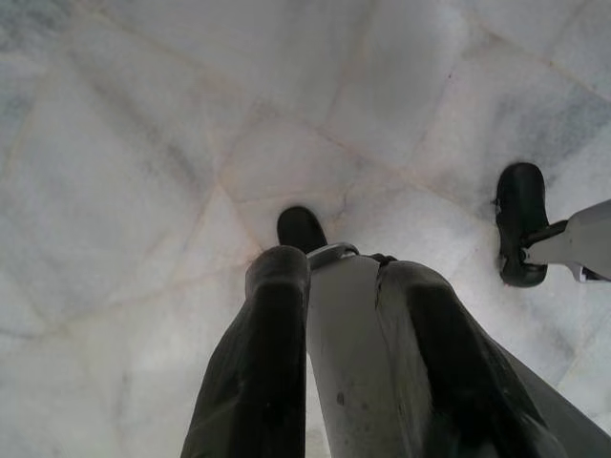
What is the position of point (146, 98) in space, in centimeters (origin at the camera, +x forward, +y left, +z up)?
(58.8, 24.9, 20.1)

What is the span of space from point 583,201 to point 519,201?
12.1cm

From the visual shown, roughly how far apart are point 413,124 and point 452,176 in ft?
0.340

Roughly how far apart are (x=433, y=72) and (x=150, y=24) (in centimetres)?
43.5

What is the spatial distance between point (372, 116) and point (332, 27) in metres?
0.146

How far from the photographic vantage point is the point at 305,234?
0.594 m

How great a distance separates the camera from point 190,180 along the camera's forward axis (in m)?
0.606

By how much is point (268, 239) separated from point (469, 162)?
340 mm

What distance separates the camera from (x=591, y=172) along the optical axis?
605 millimetres

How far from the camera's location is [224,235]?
24.35 inches

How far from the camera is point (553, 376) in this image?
656mm

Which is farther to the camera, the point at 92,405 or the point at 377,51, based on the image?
the point at 92,405

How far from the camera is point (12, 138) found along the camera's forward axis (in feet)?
1.960

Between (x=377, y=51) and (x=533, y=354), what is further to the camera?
(x=533, y=354)

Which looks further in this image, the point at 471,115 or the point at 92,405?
the point at 92,405

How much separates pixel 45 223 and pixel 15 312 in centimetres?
16.4

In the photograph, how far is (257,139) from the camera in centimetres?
59.6

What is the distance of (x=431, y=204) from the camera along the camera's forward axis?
612 millimetres

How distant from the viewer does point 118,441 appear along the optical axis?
2.216ft

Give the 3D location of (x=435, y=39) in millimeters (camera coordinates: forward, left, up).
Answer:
(576, -193, 286)

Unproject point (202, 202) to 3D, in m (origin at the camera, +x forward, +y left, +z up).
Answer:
(0.611, 0.168, 0.041)
